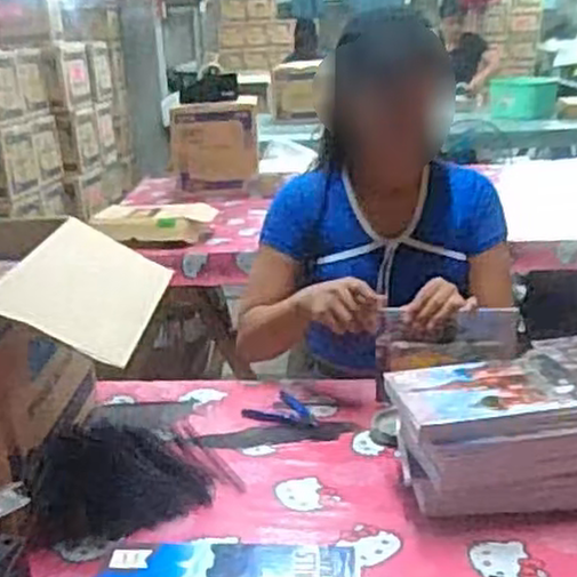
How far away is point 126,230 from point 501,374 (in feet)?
4.952

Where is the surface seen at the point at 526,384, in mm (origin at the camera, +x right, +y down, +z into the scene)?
(284, 116, 1012)

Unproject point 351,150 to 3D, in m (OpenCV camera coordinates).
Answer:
(0.102, -0.224, 1.425)

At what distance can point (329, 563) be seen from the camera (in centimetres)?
62.5

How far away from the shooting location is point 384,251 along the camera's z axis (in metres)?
1.441

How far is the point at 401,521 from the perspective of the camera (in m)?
0.979

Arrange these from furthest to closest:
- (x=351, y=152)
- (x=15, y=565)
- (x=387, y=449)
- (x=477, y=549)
(x=351, y=152) > (x=387, y=449) > (x=477, y=549) > (x=15, y=565)

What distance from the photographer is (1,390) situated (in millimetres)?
940

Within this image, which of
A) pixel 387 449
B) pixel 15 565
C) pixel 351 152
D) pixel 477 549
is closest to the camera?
pixel 15 565

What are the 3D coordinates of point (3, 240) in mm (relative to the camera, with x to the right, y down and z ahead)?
(-496, -83, 1456)

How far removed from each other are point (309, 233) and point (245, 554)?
2.944 feet

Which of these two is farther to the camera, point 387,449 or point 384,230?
point 384,230

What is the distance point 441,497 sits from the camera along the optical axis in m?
0.948

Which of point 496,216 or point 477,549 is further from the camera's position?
point 496,216

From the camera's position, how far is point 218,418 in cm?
127.7

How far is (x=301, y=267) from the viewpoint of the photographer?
1481 millimetres

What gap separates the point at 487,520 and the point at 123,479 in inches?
18.17

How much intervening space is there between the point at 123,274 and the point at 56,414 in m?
0.219

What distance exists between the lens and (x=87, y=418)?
48.60 inches

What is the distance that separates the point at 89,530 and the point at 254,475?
23.1cm

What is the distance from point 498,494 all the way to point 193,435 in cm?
46.6

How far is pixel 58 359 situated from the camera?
115.3cm
